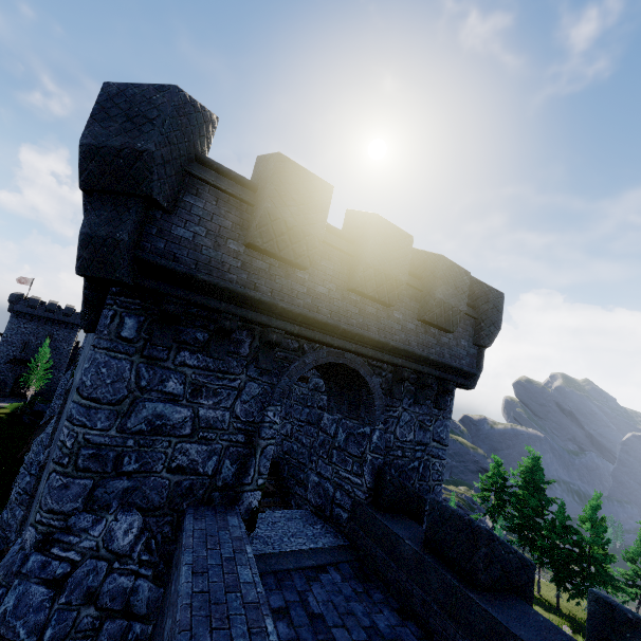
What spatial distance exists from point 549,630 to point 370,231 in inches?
280

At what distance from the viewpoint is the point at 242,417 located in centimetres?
672

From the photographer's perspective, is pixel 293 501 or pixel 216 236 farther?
pixel 293 501

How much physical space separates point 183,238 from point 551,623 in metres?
7.96

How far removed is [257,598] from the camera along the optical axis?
4003 millimetres

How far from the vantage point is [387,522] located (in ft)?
24.1

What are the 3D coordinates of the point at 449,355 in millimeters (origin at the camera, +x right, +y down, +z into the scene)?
(3730, 1016, 9827)

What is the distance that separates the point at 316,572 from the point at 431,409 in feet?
17.2

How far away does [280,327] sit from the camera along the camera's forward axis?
268 inches

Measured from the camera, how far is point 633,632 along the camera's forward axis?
3.55m

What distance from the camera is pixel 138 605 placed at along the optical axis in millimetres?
5290

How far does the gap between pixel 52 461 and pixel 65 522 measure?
0.92 metres

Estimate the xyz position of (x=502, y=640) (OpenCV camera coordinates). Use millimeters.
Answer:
(2401, 4197, 4502)

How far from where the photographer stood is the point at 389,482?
26.3ft

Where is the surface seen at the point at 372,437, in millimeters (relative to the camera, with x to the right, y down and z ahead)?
(1335, 2951, 8608)

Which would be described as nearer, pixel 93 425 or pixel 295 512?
pixel 93 425

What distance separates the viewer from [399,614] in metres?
6.06

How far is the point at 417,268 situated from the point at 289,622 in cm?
815

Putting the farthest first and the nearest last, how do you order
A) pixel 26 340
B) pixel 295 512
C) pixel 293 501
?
1. pixel 26 340
2. pixel 293 501
3. pixel 295 512

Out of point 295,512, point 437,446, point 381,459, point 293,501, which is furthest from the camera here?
point 293,501

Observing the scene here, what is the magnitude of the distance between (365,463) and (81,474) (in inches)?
235

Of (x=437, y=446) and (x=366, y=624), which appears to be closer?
(x=366, y=624)

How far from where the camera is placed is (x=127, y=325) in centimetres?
562
